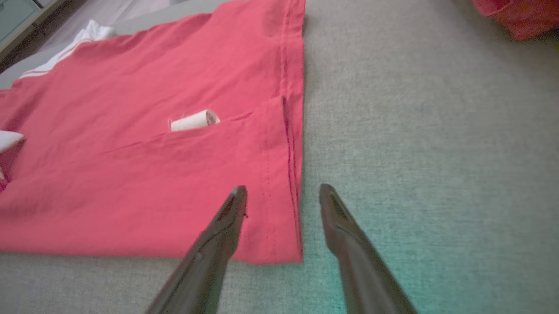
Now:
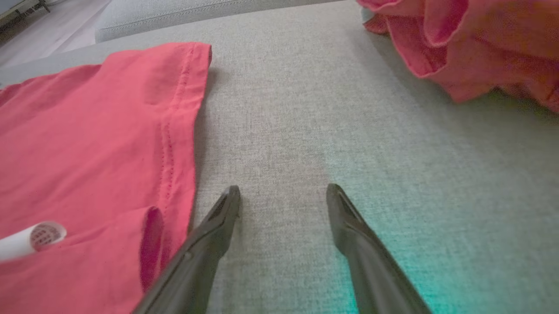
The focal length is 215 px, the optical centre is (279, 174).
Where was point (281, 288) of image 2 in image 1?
[368, 154]
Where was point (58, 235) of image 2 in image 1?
[214, 121]
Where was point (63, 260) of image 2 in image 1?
[225, 131]
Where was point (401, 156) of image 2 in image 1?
[464, 78]
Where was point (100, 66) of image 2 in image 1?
[211, 14]
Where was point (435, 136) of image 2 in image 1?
[494, 65]
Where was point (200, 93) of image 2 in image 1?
[299, 30]
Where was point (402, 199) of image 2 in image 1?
[462, 106]
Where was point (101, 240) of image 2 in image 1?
[250, 120]
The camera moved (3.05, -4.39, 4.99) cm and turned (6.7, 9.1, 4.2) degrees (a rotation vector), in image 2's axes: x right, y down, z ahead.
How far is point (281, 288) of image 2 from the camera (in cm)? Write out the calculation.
In image 1: (368, 154)
Lens distortion: small
Corrected for the turn = (368, 154) rotated by (-6.7, -9.1, -4.2) degrees = (329, 175)
Parallax in y = 175 − 288 = -113 px
Pixels from centre = 175 − 174 = 1 px
Depth = (focal length × move down − pixels from centre × move ahead) / parallax = (215 × (-4.39) − 1 × 4.99) / (-113) = (-943.85 − 4.99) / (-113) = -948.84 / (-113) = 8.4 cm
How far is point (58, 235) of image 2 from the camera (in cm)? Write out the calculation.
In image 1: (214, 121)
Lens distortion: too large to triangulate
Depth ≈ 9.3 cm
